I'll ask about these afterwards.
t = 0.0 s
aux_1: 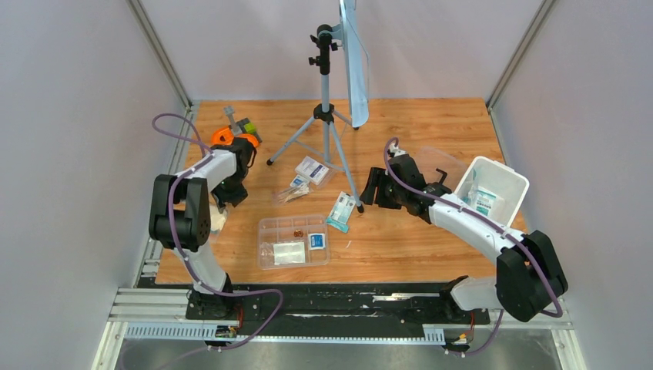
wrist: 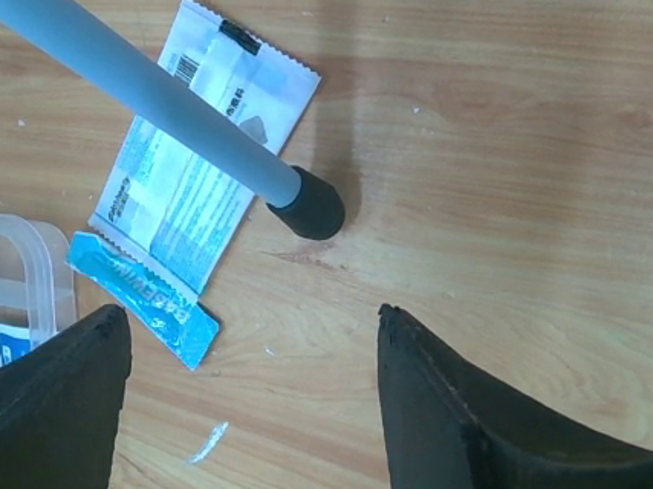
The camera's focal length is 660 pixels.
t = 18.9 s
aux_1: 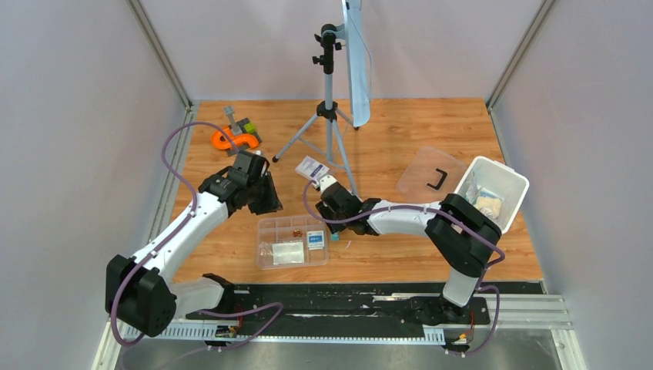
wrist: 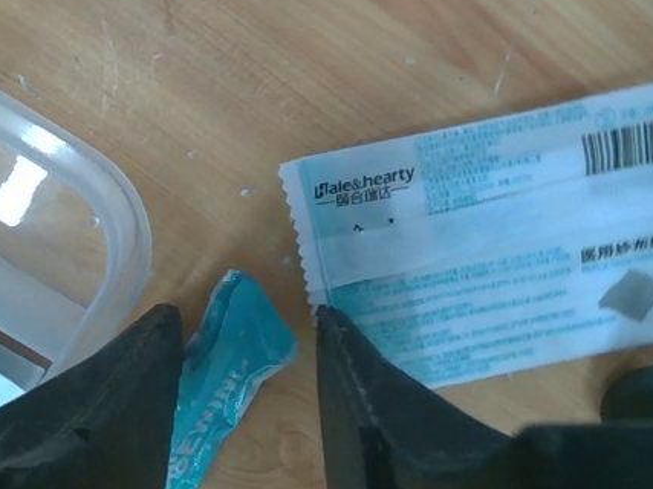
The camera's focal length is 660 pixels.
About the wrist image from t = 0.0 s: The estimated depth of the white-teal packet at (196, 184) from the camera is 0.248 meters.
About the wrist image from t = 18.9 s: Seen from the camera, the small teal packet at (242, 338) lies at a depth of 0.144 meters.
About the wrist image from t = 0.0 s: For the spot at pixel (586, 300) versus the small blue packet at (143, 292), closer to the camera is the spot at pixel (586, 300).
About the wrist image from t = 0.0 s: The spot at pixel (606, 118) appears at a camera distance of 0.199 meters.
